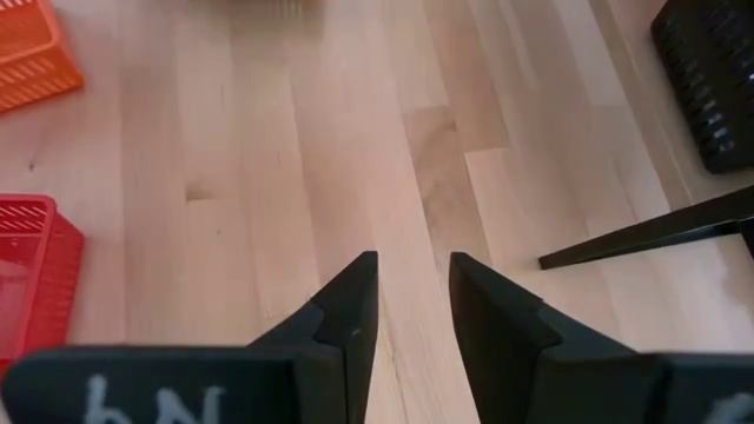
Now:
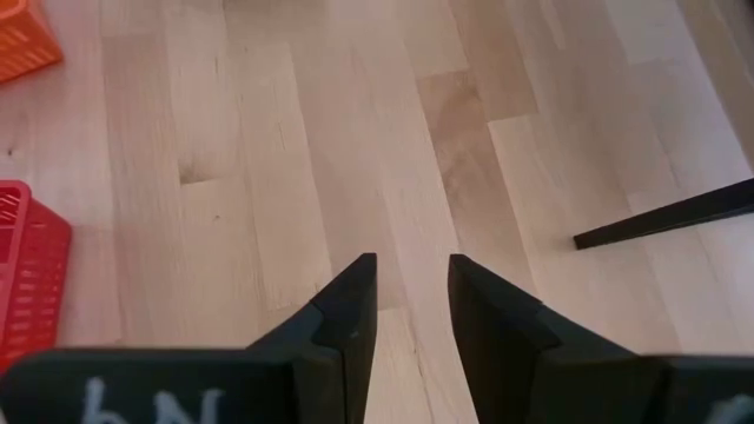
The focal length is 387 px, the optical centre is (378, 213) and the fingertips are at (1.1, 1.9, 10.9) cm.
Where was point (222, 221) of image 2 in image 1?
[222, 236]
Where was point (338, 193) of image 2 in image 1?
[328, 214]
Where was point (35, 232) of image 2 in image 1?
[56, 241]
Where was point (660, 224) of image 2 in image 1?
[617, 245]
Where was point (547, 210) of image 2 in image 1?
[515, 233]
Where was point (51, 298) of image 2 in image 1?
[64, 302]
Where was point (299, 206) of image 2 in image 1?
[293, 224]
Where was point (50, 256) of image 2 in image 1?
[65, 263]
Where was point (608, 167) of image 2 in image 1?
[570, 196]
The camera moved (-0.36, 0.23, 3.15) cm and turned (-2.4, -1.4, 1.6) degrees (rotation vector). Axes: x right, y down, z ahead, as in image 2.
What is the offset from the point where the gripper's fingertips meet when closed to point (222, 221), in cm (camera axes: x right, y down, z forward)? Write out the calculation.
Same point in image 1: (222, 236)
Lens distortion: small
Without the rotation = (222, 236) rotated by (2.4, 1.4, -1.6) degrees = (234, 224)
Shift in x = 234 - 222 = 12 px
Pixels from centre = 234 - 378 = -144 px
Depth = (focal length * move right - pixels from centre * move ahead) / shift = (387 * (-0.36) - (-144) * 3.15) / 12 = (-139.32 - (-453.6)) / 12 = 314.28 / 12 = 26.2 cm
Right of the camera = (x - centre x) * depth / focal length = (222 - 378) * 26.2 / 387 = -10.6 cm
Down from the camera = (y - centre y) * depth / focal length = (221 - 213) * 26.2 / 387 = 0.5 cm
From the fingertips = (right, down, depth) - fingertips = (-10.6, 0.5, 26.2) - (1.1, 1.9, 10.9) = (-11.7, -1.4, 15.3) cm
Between the fingers? no
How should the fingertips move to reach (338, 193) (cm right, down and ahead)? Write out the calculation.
Same point in image 1: (328, 214)
Lens distortion: small
Without the rotation = (328, 214) rotated by (2.4, 1.4, -1.6) degrees = (337, 199)
Shift in y = 199 - 193 = 6 px, too small to triangulate
Estimated depth: about 27.8 cm
Right of the camera = (x - centre x) * depth / focal length = (338 - 378) * 27.8 / 387 = -2.9 cm
Down from the camera = (y - centre y) * depth / focal length = (193 - 213) * 27.8 / 387 = -1.4 cm
From the fingertips = (right, down, depth) - fingertips = (-2.9, -1.4, 27.8) - (1.1, 1.9, 10.9) = (-4.0, -3.3, 16.9) cm
Between the fingers? no
